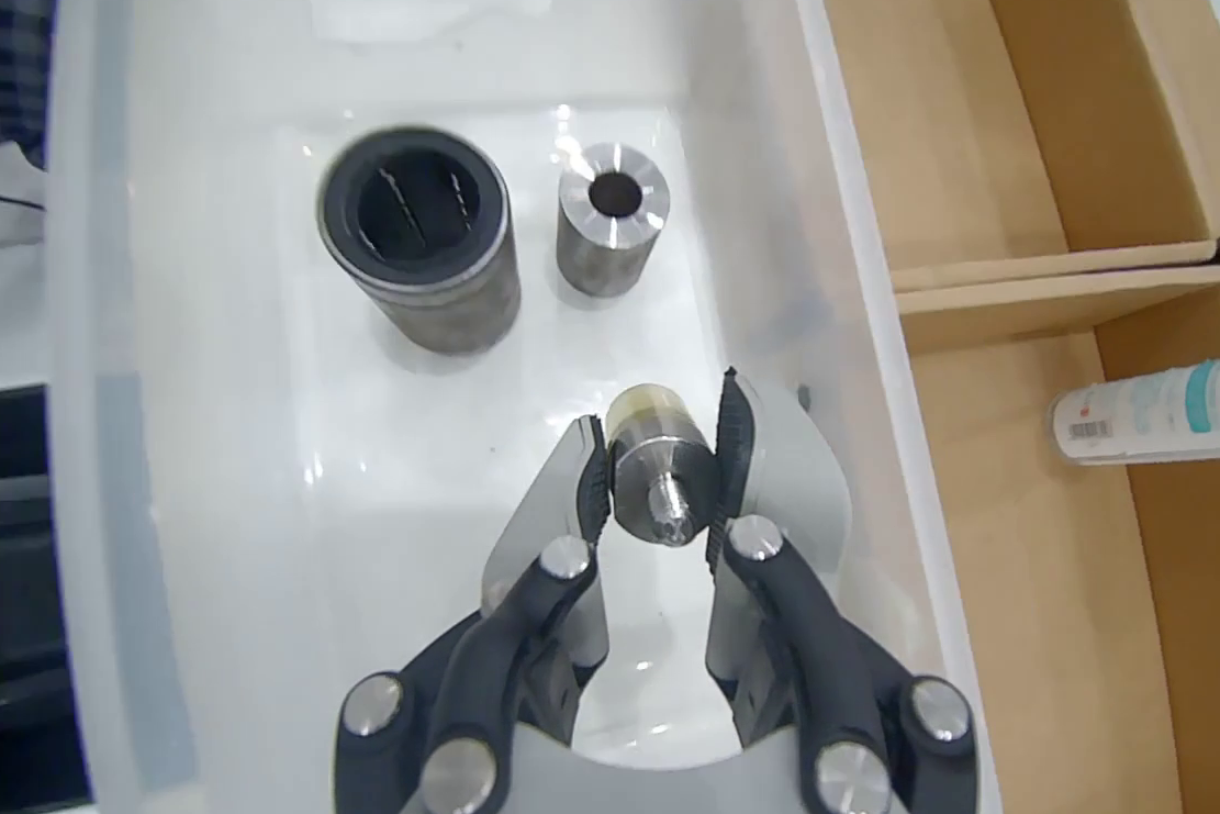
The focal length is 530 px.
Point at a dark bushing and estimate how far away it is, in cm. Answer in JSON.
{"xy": [416, 212], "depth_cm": 16.8}
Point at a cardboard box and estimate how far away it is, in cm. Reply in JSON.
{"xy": [1187, 639], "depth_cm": 25.4}
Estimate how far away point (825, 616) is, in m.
0.077
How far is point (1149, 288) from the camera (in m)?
0.211
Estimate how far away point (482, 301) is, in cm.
17.0
